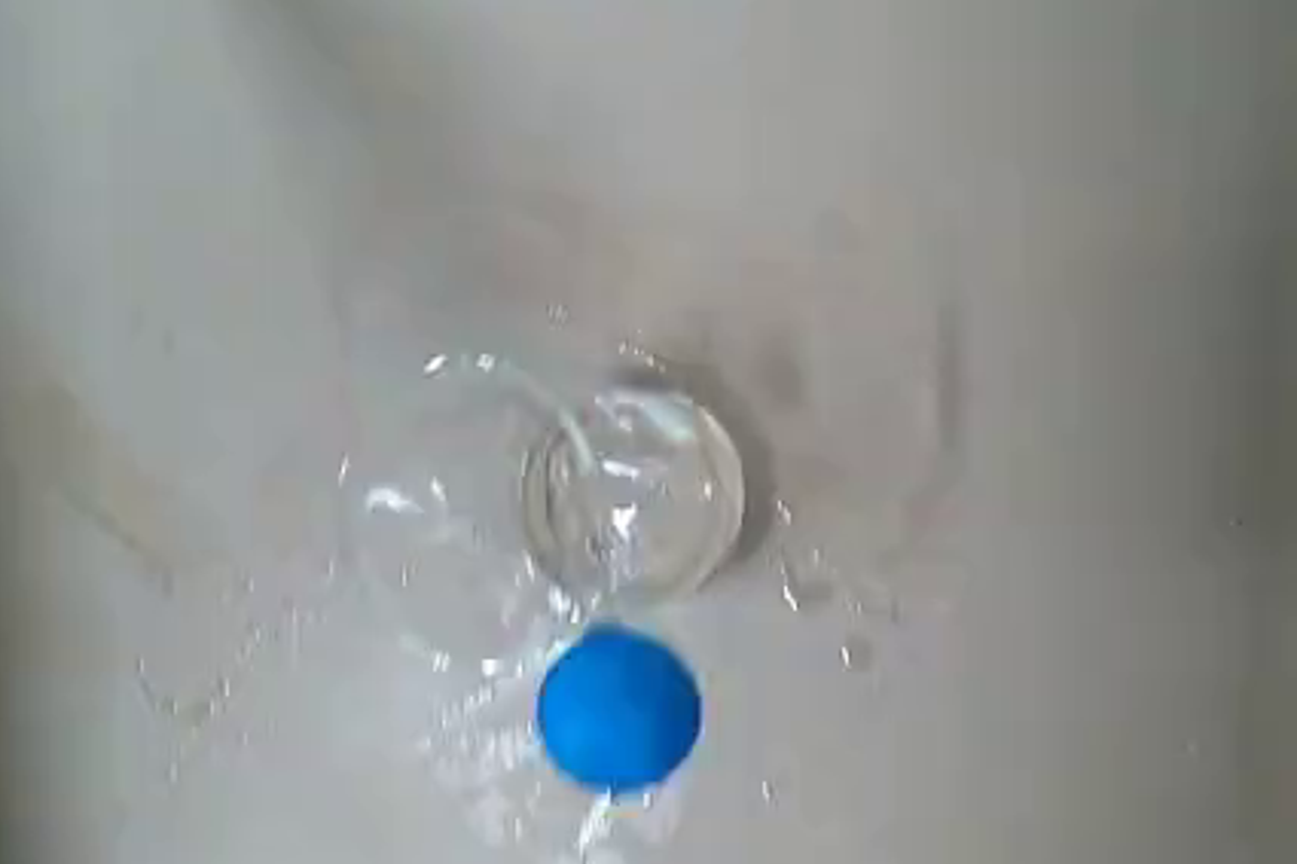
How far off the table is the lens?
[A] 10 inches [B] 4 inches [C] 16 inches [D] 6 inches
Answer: C
